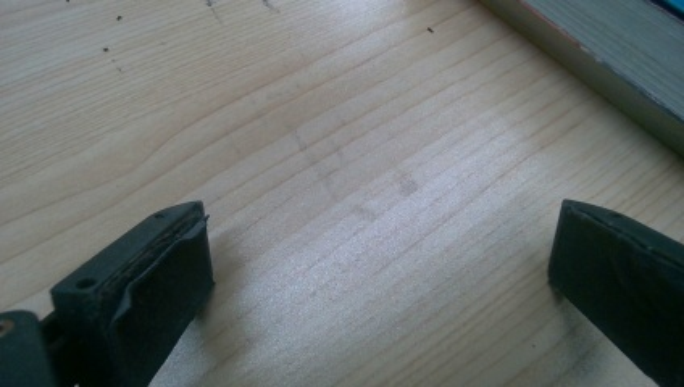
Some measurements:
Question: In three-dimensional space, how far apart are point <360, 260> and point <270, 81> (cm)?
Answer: 7.3

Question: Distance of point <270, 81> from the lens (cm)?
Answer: 12.7

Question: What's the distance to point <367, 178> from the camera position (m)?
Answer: 0.110

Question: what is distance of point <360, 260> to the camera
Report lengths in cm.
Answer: 9.9

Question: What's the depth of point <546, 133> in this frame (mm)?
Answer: 117

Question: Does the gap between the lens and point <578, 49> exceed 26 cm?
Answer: Nope

